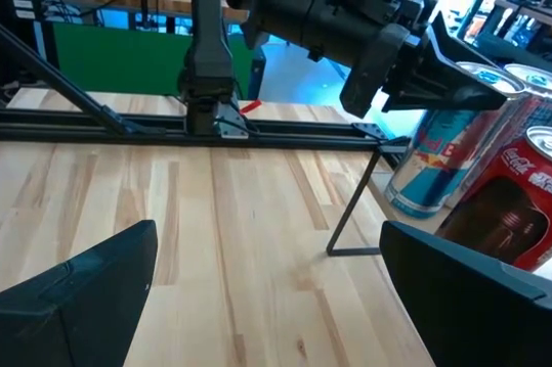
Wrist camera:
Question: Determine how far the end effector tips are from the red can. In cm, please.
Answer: 19.4cm

